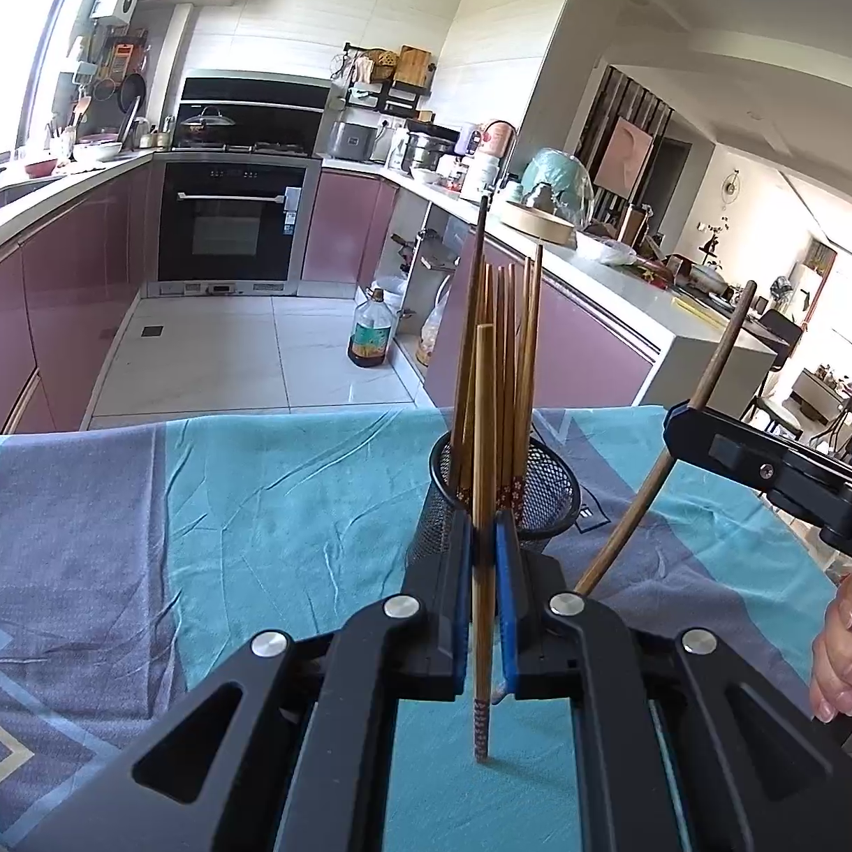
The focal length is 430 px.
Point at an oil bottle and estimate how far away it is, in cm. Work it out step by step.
Position in the image: (371, 339)
Endpoints: (364, 367), (380, 287)
Apparent size = √((380 - 364)² + (367 - 287)²) = 82 px
True size ≈ 32.9 cm
Distance from the camera = focal length · true size / apparent size = 430 · 32.9 / 82 = 172.5 cm
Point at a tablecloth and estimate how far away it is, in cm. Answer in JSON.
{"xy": [197, 521], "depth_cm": 21.8}
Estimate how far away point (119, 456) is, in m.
0.22
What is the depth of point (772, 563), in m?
0.35
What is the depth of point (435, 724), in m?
0.17
